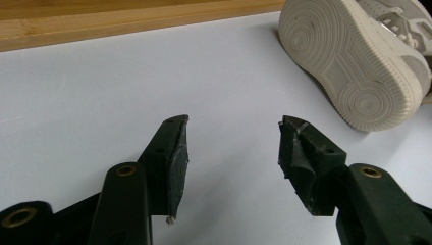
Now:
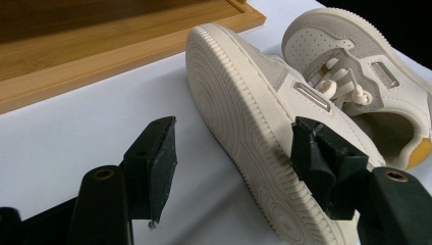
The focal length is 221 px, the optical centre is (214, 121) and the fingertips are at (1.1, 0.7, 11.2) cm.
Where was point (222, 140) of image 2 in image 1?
[311, 64]
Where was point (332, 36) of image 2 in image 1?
[386, 4]
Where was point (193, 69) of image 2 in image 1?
[296, 12]
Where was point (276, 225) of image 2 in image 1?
[353, 113]
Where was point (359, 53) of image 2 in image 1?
[407, 16]
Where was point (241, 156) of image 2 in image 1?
[331, 68]
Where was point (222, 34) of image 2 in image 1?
out of view
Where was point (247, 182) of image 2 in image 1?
[328, 94]
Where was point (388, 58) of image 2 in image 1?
[428, 21]
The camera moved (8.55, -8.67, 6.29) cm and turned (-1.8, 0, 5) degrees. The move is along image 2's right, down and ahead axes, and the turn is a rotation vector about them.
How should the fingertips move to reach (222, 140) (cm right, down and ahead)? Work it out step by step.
Match in image 1: (311, 64)
Lens distortion: small
Without the rotation = (311, 64) rotated by (1.8, 0, -5) degrees = (306, 48)
Shift in y = 48 − 140 = -92 px
Pixels from centre = 48 − 121 = -73 px
Depth = (focal length × move down − pixels from centre × move ahead) / shift = (221 × (-8.67) − (-73) × 6.29) / (-92) = (-1916.07 − (-459.17)) / (-92) = -1456.9 / (-92) = 15.8 cm
Right of the camera = (x − centre x) × depth / focal length = (222 − 214) × 15.8 / 221 = 0.6 cm
Down from the camera = (y − centre y) × depth / focal length = (140 − 121) × 15.8 / 221 = 1.4 cm
Offset = (right, down, depth) − fingertips = (0.6, 1.4, 15.8) − (1.1, 0.7, 11.2) = (-0.5, 0.7, 4.6) cm
Would closing now pinch that exact spot? no
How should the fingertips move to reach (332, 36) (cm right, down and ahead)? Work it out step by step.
Match in image 1: (386, 4)
Lens distortion: small
Without the rotation = (386, 4) rotated by (1.8, 0, -5) degrees = (378, -20)
Shift in y = -20 − 36 = -56 px
Pixels from centre = -20 − 121 = -141 px
Depth = (focal length × move down − pixels from centre × move ahead) / shift = (221 × (-8.67) − (-141) × 6.29) / (-56) = (-1916.07 − (-886.89)) / (-56) = -1029.18 / (-56) = 18.4 cm
Right of the camera = (x − centre x) × depth / focal length = (332 − 214) × 18.4 / 221 = 9.8 cm
Down from the camera = (y − centre y) × depth / focal length = (36 − 121) × 18.4 / 221 = -7.1 cm
Offset = (right, down, depth) − fingertips = (9.8, -7.1, 18.4) − (1.1, 0.7, 11.2) = (8.7, -7.8, 7.2) cm
Would closing now pinch that exact spot? no
